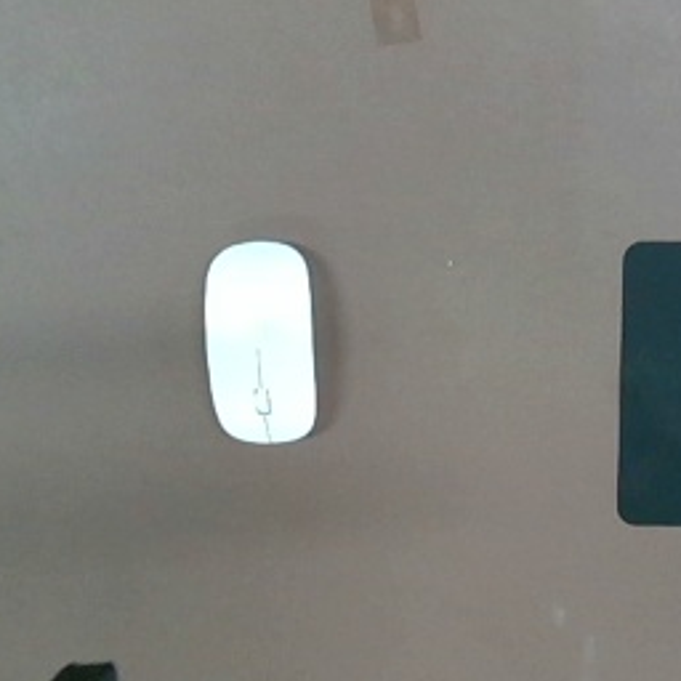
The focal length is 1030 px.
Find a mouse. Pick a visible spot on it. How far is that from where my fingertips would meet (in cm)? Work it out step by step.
Where the fingertips would meet: pixel (430, 677), depth ≈ 16.4 cm
Mouse: pixel (259, 304), depth ≈ 55.9 cm
Ahead = object depth - fingertip depth = 55.9 - 16.4 = 39.5 cm
Right of the fingertips ≈ -11.7 cm
Down from the fingertips ≈ -5.3 cm
Straight-line distance = √(ahead² + right² + down²) = √(39.5² + (-11.7)² + (-5.3)²) = 41.5 cm
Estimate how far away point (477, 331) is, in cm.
57.7
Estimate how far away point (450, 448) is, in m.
0.587
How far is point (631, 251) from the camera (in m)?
0.570
